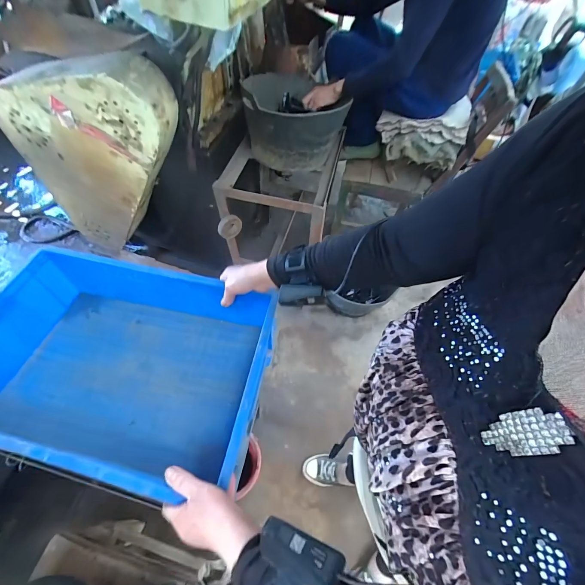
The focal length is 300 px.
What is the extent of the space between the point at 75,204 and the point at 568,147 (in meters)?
1.457

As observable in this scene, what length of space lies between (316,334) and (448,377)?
3.980 feet

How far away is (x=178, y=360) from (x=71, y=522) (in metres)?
0.729

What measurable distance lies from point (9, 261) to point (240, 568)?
1.878 meters

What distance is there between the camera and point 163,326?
66.9 cm

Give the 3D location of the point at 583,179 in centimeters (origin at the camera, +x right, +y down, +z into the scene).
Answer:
(16.4, -6.3, 16.8)

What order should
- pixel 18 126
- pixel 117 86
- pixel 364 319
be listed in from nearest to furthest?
pixel 117 86 < pixel 18 126 < pixel 364 319

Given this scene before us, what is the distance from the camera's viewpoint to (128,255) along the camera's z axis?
59.31 inches

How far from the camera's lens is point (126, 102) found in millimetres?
775

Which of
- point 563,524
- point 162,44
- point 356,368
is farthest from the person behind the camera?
point 356,368

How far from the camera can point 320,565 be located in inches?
9.66

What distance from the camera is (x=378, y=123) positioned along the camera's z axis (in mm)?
1260

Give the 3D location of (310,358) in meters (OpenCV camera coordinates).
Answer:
(0.081, 0.297, 1.361)

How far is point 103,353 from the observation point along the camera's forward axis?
0.643 meters

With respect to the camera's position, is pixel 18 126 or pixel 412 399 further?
pixel 18 126

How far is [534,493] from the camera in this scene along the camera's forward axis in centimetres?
15.0

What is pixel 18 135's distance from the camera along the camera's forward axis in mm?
983

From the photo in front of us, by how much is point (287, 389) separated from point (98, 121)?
3.624ft

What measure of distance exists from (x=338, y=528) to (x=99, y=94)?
1468mm

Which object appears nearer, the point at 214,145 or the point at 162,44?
the point at 162,44

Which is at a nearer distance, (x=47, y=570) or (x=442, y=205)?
(x=442, y=205)

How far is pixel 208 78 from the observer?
3.115ft

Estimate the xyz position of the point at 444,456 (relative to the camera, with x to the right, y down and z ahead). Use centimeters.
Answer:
(9.8, 10.5, 19.2)
